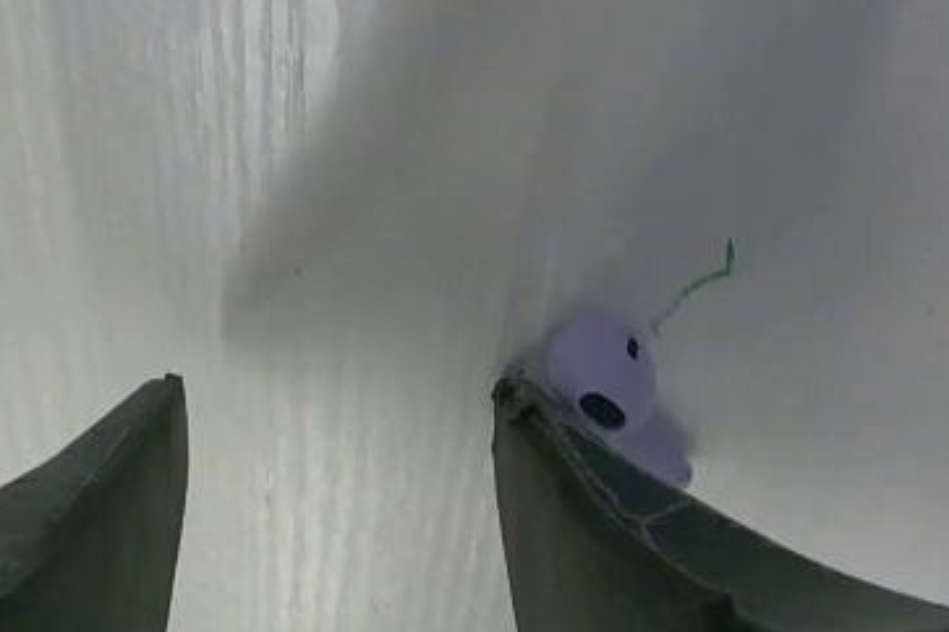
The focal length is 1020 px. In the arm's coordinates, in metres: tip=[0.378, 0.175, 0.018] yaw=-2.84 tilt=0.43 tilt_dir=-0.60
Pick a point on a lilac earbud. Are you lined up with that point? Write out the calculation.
Lilac earbud: at (599, 369)
Going straight down, the gripper lands at: (355, 365)
Gap right in the picture ≈ 0.036 m
Gap up in the picture ≈ 0.011 m
Picture right, in the arm's axes = (cos(yaw), sin(yaw)) = (cos(-2.84), sin(-2.84)) = (-0.955, -0.297)
Picture up, in the arm's axes = (-sin(yaw), cos(yaw)) = (0.297, -0.955)
Move = gap right * picture right + gap up * picture up = 0.036 * (-0.955, -0.297) + 0.011 * (0.297, -0.955) = (-0.031, -0.021) m
Goal = tip + move = (0.378, 0.175) + (-0.031, -0.021) = (0.347, 0.154) m
Length of the move = sqrt((-0.031)^2 + (-0.021)^2) = 0.037 m
Lined up (within 0.02 m)? 0.037 >= 0.02, so no
